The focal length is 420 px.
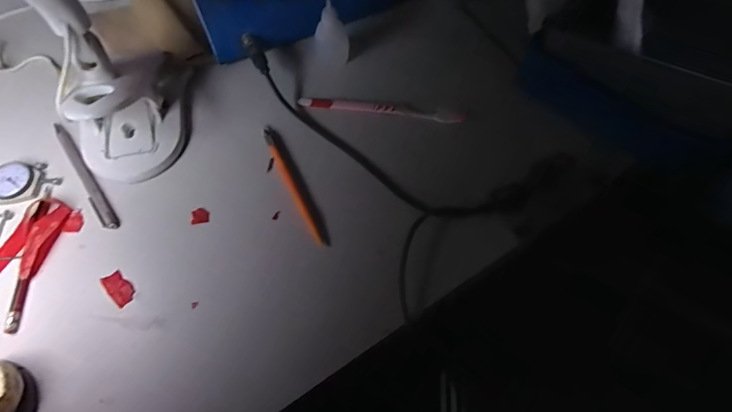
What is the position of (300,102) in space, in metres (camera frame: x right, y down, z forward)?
(-0.068, -0.108, 0.435)

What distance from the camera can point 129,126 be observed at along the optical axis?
40.4 centimetres

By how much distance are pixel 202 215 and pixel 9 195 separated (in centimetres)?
17.5

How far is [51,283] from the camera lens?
35.6cm

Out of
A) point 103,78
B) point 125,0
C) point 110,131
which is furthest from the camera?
point 125,0

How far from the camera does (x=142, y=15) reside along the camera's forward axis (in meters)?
0.469

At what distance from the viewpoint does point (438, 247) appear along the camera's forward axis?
37.6 cm

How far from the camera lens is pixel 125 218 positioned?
1.256ft

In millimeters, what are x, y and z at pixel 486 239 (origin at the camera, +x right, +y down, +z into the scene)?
(109, 31, 376)

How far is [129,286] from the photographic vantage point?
359 mm

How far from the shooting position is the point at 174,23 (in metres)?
0.495

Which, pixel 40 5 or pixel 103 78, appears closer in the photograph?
pixel 40 5

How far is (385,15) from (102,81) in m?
0.302

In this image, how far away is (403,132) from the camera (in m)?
0.426

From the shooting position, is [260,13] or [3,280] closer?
[3,280]

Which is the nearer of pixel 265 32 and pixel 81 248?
pixel 81 248

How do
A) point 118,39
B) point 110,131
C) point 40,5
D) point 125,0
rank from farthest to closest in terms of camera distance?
1. point 125,0
2. point 118,39
3. point 110,131
4. point 40,5

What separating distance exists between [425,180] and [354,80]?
5.88 inches

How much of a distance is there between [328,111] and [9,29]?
1.257 ft

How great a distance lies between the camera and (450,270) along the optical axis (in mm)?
367

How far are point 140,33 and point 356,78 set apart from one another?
244mm

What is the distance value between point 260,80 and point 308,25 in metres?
0.088

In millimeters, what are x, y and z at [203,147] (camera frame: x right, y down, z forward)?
(-160, -57, 409)
